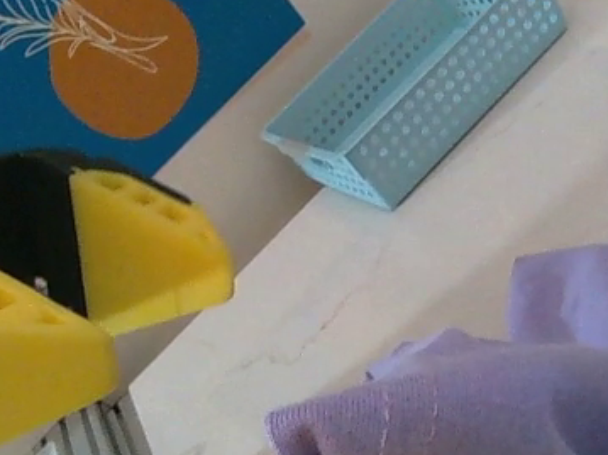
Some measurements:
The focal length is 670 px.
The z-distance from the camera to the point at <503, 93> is 0.651 meters.
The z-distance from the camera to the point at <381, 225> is 0.630 meters.
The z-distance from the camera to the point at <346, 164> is 0.608 meters.
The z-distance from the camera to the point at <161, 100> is 0.746 meters.
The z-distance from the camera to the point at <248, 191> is 0.809 meters.
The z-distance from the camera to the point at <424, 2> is 0.799 meters.
